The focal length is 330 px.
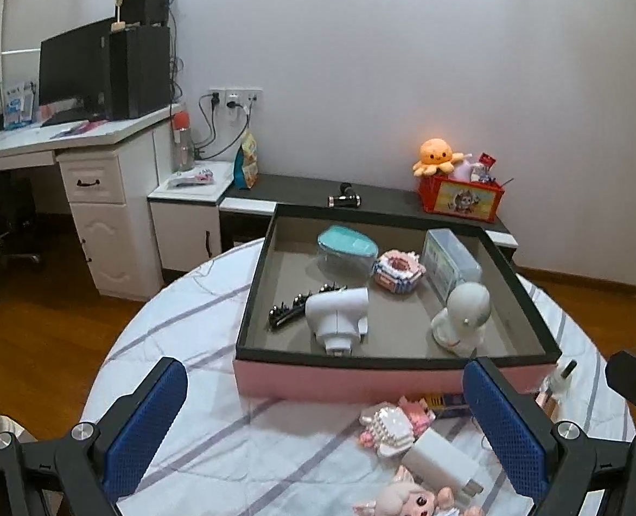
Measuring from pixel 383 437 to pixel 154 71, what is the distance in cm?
142.2

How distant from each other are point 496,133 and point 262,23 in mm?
1127

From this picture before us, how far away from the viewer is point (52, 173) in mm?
1547

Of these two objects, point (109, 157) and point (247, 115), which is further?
point (247, 115)

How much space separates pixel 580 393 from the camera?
0.255 m

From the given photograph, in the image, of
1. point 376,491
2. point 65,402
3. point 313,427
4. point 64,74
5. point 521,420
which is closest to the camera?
point 521,420

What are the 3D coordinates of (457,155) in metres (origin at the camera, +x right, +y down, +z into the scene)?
(0.569, -0.424, 1.244)

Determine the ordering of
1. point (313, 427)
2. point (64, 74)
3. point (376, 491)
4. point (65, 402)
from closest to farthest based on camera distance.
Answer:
point (376, 491) < point (313, 427) < point (65, 402) < point (64, 74)

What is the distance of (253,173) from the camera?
4.450ft

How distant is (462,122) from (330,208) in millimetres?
1199

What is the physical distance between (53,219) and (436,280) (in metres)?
2.362

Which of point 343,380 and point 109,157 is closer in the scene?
point 343,380

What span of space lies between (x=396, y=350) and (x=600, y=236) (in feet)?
6.710

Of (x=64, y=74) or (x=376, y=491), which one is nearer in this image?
(x=376, y=491)

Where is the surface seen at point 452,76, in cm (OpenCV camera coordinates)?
(56.9, -77.6, 118.7)

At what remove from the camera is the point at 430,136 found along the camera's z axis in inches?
53.08

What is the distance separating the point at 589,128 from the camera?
1.187 m

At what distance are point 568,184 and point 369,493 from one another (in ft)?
6.010

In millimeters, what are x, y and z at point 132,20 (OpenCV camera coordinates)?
(-695, -892, 868)

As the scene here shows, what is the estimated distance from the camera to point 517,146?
1.312 meters

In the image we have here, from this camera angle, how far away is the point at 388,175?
146.7cm

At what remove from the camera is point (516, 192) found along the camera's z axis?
144.0cm

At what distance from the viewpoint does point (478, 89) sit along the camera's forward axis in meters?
1.202
